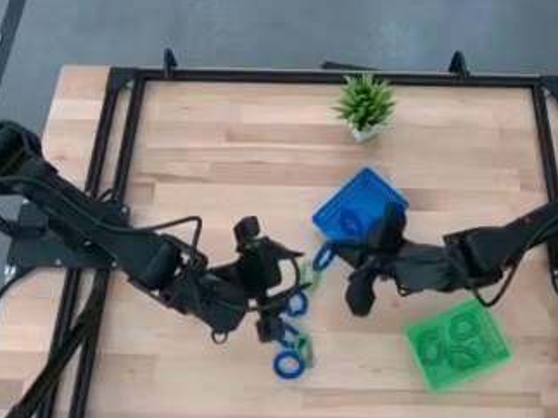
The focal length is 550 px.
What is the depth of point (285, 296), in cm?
80.6
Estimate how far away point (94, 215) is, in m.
0.69
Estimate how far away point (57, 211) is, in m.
0.67
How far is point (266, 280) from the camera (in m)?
0.73
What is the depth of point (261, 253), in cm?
74.7
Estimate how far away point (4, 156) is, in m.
0.69
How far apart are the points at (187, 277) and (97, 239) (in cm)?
12.1
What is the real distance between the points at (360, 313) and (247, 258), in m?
0.20
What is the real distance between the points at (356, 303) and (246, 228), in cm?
19.5
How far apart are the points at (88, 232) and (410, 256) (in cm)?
41.5
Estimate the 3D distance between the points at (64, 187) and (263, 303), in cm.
31.4
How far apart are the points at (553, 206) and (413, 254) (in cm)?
19.2
